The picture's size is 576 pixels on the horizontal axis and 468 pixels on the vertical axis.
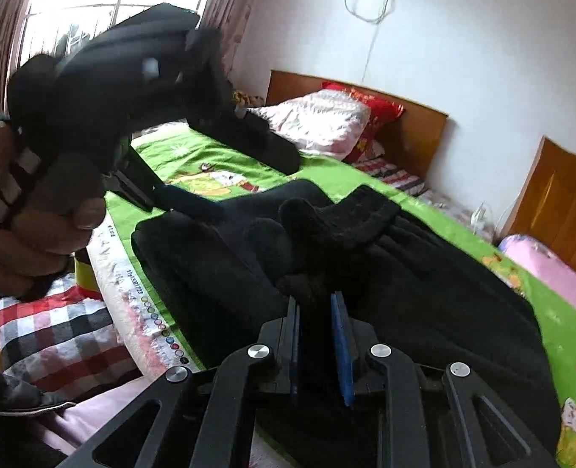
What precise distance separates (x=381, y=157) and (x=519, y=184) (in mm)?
908

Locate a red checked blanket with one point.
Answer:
[58,329]

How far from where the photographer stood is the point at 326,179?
0.501 meters

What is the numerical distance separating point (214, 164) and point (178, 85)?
363mm

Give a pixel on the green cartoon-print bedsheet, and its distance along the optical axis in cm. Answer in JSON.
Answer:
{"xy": [202, 160], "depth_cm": 44.6}

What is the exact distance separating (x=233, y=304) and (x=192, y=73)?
0.407 feet

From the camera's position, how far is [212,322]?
15.0cm

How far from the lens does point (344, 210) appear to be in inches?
10.07

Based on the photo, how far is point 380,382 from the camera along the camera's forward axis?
0.219ft

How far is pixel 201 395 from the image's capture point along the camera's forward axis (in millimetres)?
65

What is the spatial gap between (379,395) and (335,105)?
1.494 m

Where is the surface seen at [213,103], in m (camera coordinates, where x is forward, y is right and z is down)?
(0.098, -0.032, -0.054)

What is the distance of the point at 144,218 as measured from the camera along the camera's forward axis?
269 millimetres

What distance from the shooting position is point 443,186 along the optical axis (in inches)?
55.17

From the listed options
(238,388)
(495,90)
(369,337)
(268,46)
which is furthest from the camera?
(268,46)

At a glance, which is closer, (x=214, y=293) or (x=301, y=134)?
(x=214, y=293)

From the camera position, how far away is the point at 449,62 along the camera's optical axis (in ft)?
3.630

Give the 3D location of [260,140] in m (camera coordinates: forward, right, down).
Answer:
(0.119, -0.013, -0.044)

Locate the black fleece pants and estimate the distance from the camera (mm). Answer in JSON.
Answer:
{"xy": [388, 261], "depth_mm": 204}

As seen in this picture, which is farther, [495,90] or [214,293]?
[495,90]
